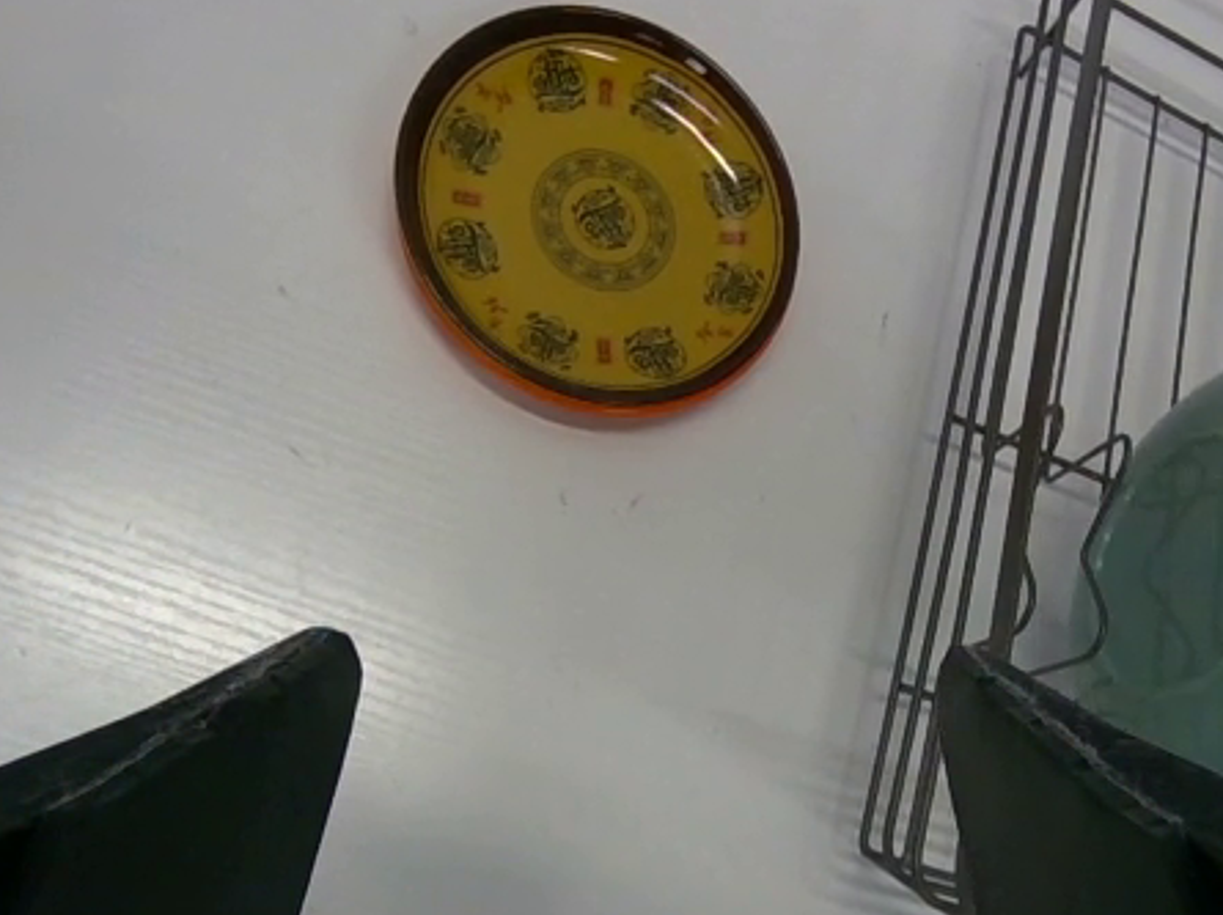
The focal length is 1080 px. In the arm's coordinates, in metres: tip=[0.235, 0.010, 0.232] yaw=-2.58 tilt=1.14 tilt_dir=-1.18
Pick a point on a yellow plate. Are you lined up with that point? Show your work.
Yellow plate: pixel (595, 190)
Spot straight below the gripper: (428, 731)
Error right in the image ≈ 0.046 m
Error up in the image ≈ 0.198 m
Image right, in the arm's axes = (cos(yaw), sin(yaw)) = (cos(-2.58), sin(-2.58)) = (-0.846, -0.533)
Image up, in the arm's axes = (-sin(yaw), cos(yaw)) = (0.533, -0.846)
Move = error right × image right + error up × image up = 0.046 × (-0.846, -0.533) + 0.198 × (0.533, -0.846) = (0.067, -0.192) m
Goal = tip + move = (0.235, 0.010) + (0.067, -0.192) = (0.302, -0.182) m
Distance to move = √(0.067² + (-0.192)²) = 0.203 m
Lined up (within 0.02 m)? 0.203 ≥ 0.02, so no
